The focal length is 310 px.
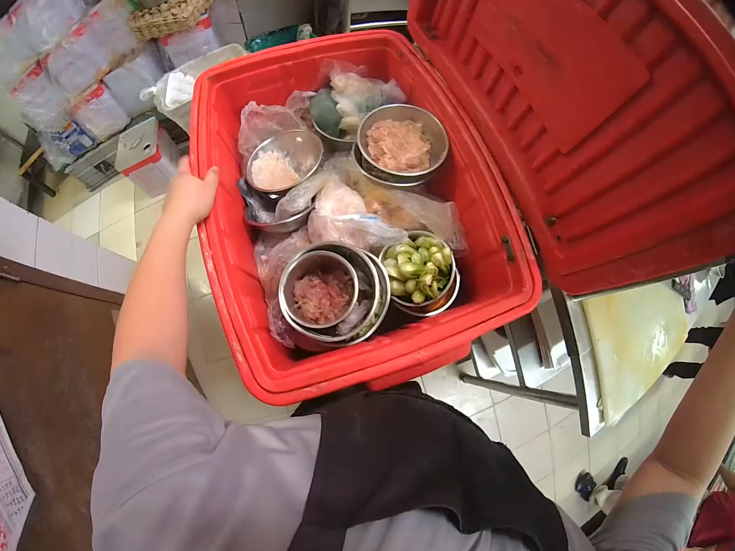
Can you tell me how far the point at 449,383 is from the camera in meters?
1.279

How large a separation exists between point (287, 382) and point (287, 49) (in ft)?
2.024

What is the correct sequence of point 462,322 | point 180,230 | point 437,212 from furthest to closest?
point 437,212 → point 462,322 → point 180,230

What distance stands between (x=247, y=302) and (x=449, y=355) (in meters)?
0.306

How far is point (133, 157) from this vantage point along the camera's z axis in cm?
96.6

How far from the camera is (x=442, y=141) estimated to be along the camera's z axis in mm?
547

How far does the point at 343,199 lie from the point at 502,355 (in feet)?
2.754

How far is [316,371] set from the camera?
15.19 inches

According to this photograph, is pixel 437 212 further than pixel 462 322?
Yes

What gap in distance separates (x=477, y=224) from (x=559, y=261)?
170 mm

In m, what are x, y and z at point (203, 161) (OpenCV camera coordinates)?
(-0.269, -0.192, 0.426)

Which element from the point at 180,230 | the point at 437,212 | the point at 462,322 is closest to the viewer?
the point at 180,230

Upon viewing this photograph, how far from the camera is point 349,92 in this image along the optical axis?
0.574m

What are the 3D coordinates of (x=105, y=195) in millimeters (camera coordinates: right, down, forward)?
(-1454, -466, 1184)

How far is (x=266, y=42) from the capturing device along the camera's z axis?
1.017 m

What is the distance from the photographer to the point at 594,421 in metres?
0.458

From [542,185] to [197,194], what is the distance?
52.7cm

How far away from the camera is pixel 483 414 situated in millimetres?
1284

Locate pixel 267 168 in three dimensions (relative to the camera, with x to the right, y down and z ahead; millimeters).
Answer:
(-217, -235, 612)

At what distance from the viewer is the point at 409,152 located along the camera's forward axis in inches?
21.55

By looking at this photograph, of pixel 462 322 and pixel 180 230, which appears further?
pixel 462 322

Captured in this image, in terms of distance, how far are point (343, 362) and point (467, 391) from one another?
1107 millimetres
